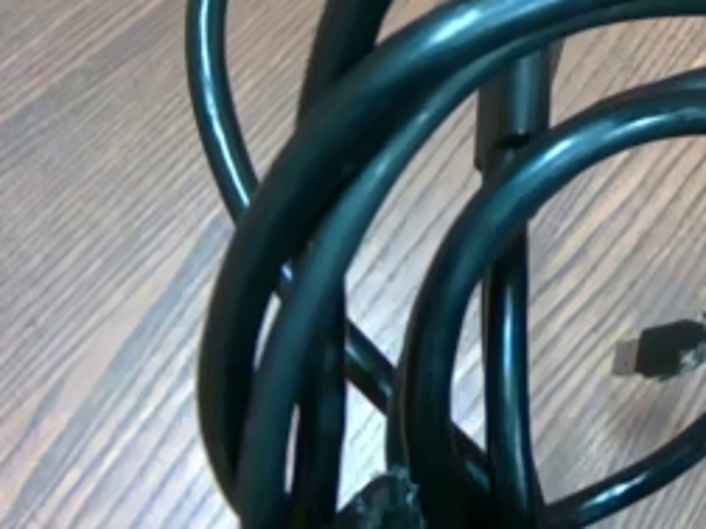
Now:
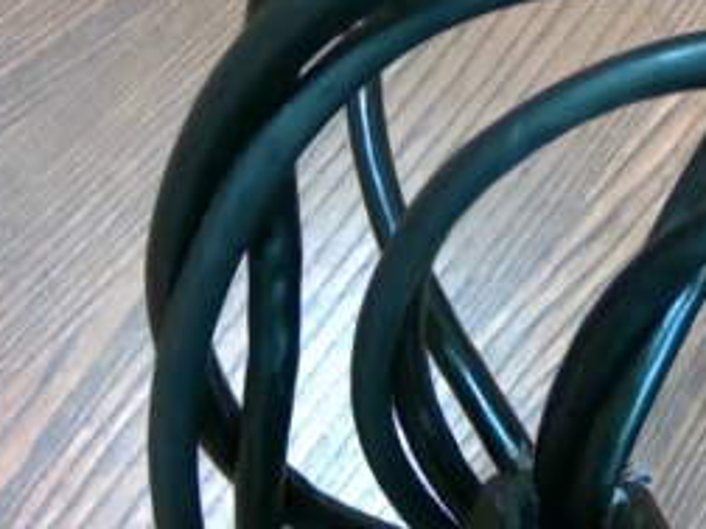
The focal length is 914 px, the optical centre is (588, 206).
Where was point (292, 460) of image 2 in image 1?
hidden
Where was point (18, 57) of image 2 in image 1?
[5, 111]
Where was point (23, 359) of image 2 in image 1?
[12, 404]
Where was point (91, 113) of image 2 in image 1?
[76, 163]
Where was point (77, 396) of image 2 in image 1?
[65, 437]
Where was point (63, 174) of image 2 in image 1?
[49, 224]
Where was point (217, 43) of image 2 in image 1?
hidden
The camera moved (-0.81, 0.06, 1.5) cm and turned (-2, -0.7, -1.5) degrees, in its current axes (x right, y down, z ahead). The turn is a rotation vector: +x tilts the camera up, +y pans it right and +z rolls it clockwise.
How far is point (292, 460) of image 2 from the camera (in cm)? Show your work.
Match in image 1: hidden, so can't triangulate
Estimated depth ≈ 33.5 cm
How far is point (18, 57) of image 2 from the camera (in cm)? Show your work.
Match in image 1: (5, 111)
Lens distortion: too large to triangulate
Estimated depth ≈ 37.6 cm
